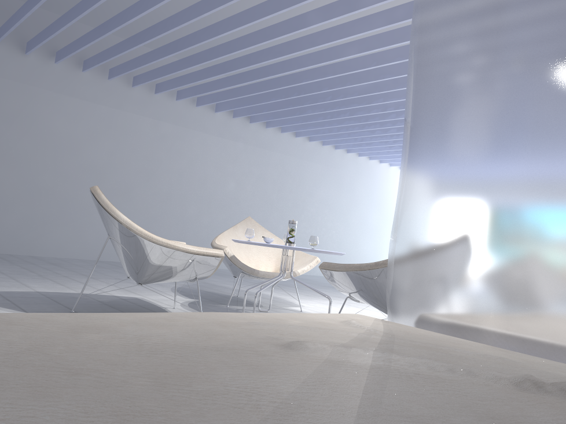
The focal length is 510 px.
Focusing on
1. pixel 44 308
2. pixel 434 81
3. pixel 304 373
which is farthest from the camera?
pixel 44 308

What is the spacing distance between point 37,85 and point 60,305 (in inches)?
166

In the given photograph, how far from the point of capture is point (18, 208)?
6293 millimetres

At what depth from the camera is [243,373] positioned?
60 centimetres

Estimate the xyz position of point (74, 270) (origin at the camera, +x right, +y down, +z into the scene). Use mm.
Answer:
(-2171, 608, 5323)

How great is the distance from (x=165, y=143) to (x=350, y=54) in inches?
138

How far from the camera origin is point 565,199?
112cm

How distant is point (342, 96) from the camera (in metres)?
6.54

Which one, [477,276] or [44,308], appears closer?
[477,276]

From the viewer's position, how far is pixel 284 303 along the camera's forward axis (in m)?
4.67

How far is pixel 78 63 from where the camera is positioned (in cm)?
671

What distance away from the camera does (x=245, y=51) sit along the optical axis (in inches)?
276

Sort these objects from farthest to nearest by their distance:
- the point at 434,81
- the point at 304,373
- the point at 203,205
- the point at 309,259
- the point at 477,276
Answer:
the point at 203,205 > the point at 309,259 > the point at 434,81 > the point at 477,276 > the point at 304,373

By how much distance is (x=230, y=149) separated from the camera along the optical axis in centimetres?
834

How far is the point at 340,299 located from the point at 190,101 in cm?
398

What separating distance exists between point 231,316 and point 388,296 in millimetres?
559

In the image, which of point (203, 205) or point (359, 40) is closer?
point (359, 40)

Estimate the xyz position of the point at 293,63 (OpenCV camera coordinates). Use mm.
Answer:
(119, -1643, 5701)

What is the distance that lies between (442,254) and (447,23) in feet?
2.09

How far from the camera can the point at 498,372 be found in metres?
0.69

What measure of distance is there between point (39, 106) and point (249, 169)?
11.1ft

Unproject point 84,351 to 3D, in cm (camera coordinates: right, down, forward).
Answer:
(-24, 17, 62)
